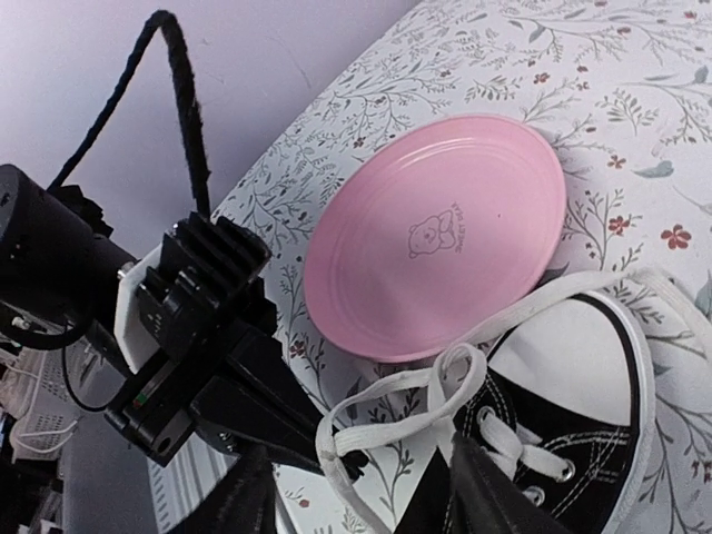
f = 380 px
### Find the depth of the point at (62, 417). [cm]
The depth is 55.4 centimetres.

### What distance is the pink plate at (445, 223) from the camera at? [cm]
Its depth is about 25.9 centimetres.

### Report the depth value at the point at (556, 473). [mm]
114 millimetres.

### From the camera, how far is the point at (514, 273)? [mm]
205 millimetres from the camera.

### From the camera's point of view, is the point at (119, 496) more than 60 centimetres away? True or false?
False.

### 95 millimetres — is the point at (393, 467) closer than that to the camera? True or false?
False.

